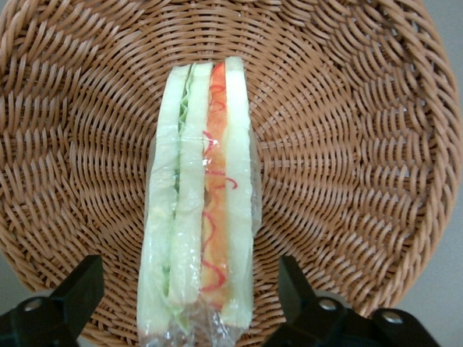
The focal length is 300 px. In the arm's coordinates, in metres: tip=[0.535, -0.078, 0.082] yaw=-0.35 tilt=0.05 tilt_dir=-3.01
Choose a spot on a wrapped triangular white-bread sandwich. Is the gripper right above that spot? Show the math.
Wrapped triangular white-bread sandwich: pixel (198, 199)
Where the gripper would land: (193, 260)
Error right in the picture: about 0.006 m
Error up in the picture: about 0.040 m
Picture right, in the arm's axes = (cos(yaw), sin(yaw)) = (cos(-0.35), sin(-0.35)) = (0.939, -0.343)
Picture up, in the arm's axes = (-sin(yaw), cos(yaw)) = (0.343, 0.939)
Move = error right * picture right + error up * picture up = 0.006 * (0.939, -0.343) + 0.040 * (0.343, 0.939) = (0.019, 0.036) m
Goal = tip + move = (0.535, -0.078) + (0.019, 0.036) = (0.554, -0.042) m
Distance to move = sqrt(0.019^2 + 0.036^2) = 0.041 m
Lined up (within 0.02 m)? 0.041 >= 0.02, so no
